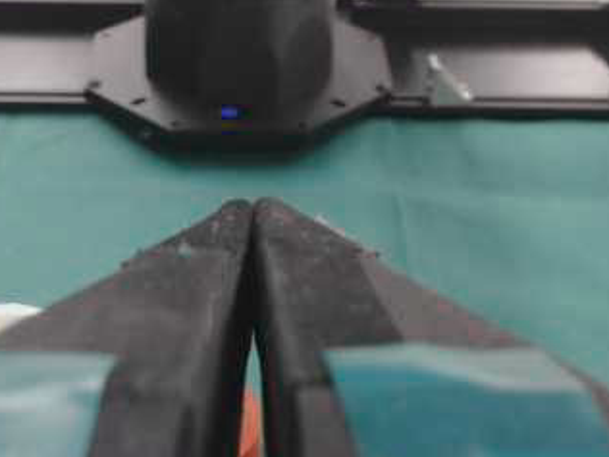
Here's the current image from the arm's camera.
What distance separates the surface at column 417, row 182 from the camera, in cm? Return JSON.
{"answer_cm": 78.1}
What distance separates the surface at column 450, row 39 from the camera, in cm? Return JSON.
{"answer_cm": 96.0}
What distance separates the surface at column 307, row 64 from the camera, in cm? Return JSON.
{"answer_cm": 79.6}
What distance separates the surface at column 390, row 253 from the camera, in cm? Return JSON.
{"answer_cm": 71.1}
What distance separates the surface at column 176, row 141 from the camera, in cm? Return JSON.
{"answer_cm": 78.1}
